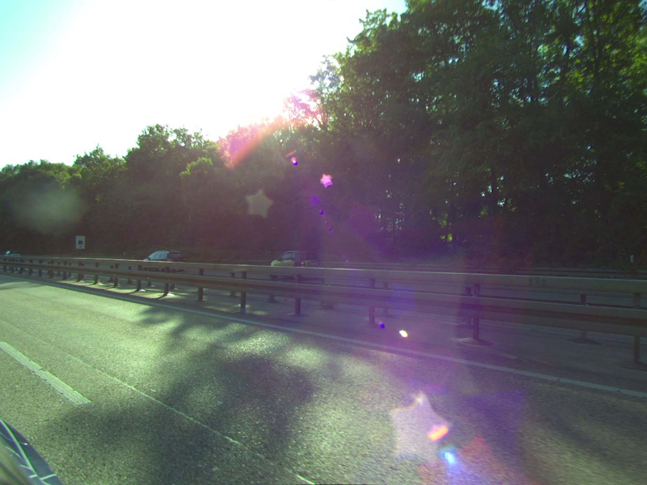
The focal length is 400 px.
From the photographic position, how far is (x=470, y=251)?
22551 mm

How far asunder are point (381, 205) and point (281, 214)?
10.6m

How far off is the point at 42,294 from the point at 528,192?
21.4 metres

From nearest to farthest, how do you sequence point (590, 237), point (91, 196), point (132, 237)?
point (590, 237) < point (132, 237) < point (91, 196)

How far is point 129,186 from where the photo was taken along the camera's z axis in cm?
6480

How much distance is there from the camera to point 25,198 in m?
75.5

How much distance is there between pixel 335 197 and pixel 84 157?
4926 cm

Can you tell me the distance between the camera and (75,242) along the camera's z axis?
2365 inches

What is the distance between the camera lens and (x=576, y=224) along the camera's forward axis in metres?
19.1

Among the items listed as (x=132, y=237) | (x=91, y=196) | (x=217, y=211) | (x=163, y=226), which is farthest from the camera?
(x=91, y=196)

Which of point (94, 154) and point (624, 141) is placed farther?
point (94, 154)

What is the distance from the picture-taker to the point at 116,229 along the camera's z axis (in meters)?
54.2

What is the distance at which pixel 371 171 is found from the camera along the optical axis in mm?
23905

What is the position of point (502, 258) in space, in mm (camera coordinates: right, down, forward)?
(9988, 890, 22250)

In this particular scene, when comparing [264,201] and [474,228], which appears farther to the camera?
[264,201]

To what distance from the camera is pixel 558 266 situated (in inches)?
790

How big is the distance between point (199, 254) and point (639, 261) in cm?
3233

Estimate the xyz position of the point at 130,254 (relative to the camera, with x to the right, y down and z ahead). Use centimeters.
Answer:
(-2470, 143, 5245)

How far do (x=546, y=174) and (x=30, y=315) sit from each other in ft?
73.6

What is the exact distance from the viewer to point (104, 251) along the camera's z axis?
5792cm

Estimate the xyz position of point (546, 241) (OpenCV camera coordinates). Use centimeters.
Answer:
(1169, -7, 2080)

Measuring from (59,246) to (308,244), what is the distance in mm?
53031

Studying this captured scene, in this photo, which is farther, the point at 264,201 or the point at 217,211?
the point at 217,211
